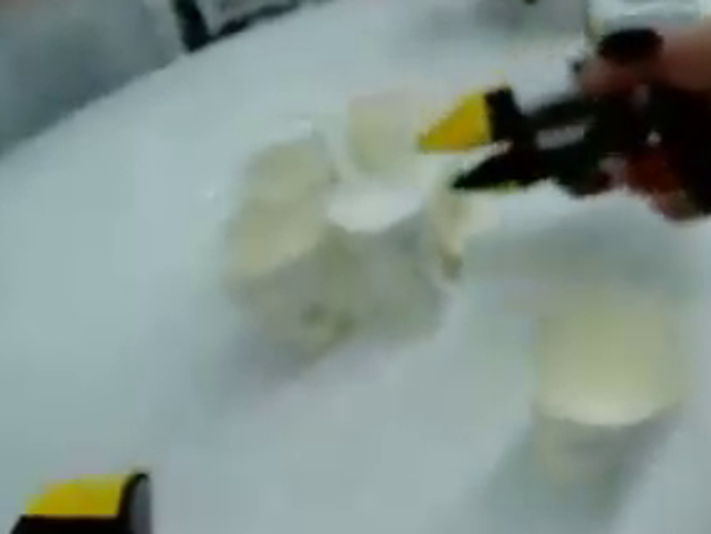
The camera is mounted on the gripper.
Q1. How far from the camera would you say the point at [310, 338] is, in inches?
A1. 12.7 inches

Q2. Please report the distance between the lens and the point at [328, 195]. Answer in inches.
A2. 12.6 inches

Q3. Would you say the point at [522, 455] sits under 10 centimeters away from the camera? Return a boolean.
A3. false

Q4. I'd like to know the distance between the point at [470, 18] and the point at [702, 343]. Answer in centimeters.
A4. 77.6 centimeters

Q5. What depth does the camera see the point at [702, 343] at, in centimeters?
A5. 26.8 centimeters

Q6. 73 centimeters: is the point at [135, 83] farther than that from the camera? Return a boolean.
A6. true

